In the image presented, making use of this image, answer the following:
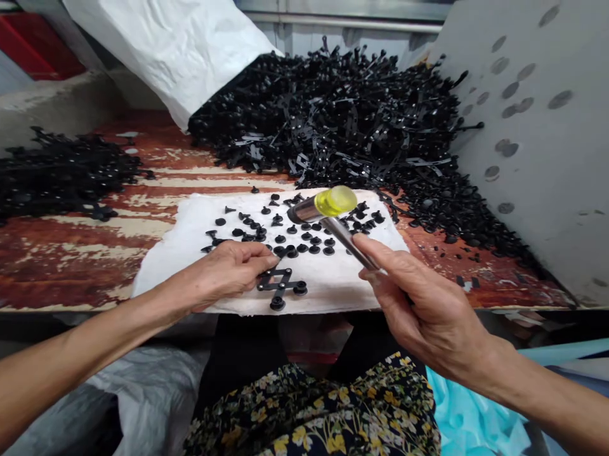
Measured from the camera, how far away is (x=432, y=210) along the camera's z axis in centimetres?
35.2

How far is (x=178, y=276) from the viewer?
15.5cm

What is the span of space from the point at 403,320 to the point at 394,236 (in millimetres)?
179

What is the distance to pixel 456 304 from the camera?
0.122 m

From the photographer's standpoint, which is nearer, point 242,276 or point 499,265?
point 242,276

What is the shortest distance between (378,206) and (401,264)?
228 mm

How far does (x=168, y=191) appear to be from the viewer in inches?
14.91

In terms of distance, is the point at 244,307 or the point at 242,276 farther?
the point at 244,307

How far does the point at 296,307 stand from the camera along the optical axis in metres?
0.229

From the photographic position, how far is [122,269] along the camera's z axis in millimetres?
265

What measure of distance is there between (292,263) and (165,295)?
0.472 feet

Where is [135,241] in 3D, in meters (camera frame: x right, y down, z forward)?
(-0.255, 0.028, 0.295)

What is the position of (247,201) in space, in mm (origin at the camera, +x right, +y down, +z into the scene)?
(-96, -61, 336)

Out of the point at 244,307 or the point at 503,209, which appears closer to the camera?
the point at 244,307

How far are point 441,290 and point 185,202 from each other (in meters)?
0.381

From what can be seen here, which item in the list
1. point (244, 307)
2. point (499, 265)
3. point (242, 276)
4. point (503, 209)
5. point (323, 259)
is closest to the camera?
point (242, 276)

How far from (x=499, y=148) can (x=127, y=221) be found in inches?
25.75

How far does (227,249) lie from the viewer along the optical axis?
192 millimetres

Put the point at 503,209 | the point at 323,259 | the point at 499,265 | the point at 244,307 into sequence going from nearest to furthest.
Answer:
the point at 244,307, the point at 323,259, the point at 499,265, the point at 503,209

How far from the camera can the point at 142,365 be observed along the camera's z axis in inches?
16.50

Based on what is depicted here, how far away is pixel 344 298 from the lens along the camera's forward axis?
0.232m

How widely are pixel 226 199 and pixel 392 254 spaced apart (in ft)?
0.970

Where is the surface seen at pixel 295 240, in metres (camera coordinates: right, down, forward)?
(-0.013, 0.023, 0.283)
